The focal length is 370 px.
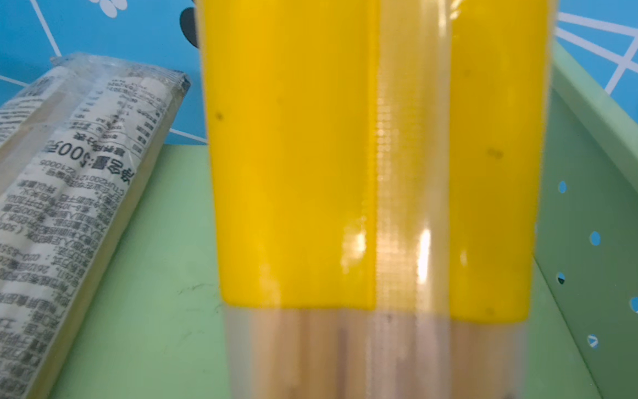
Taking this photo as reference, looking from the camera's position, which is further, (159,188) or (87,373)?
(159,188)

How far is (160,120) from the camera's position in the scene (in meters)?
0.215

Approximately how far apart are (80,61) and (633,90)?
366 millimetres

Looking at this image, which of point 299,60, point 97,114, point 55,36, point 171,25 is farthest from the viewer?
point 55,36

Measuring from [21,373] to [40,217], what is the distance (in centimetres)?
5.5

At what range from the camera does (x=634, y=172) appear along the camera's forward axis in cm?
12.3

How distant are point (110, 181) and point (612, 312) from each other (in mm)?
223

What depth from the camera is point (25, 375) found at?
0.127 meters

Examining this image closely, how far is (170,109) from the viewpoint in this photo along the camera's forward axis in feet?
0.736

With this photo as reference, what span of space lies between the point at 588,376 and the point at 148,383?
0.600 feet

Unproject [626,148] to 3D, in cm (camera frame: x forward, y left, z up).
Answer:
(12.6, -11.5, 1.8)

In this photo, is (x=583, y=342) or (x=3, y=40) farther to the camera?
(x=3, y=40)

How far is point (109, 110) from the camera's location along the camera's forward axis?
19.8cm

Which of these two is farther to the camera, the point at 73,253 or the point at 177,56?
the point at 177,56

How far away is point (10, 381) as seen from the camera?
0.403 ft

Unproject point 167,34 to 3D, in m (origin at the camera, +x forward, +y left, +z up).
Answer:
(0.335, 0.128, 0.134)

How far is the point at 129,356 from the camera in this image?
149 mm

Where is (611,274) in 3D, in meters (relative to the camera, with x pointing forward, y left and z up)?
(0.141, -0.121, -0.029)

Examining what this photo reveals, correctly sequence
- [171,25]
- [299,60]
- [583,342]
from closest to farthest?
[299,60] < [583,342] < [171,25]

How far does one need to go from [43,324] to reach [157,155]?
0.325 ft

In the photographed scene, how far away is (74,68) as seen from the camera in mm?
217

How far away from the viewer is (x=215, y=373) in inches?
5.73

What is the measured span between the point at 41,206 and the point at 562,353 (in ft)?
0.751
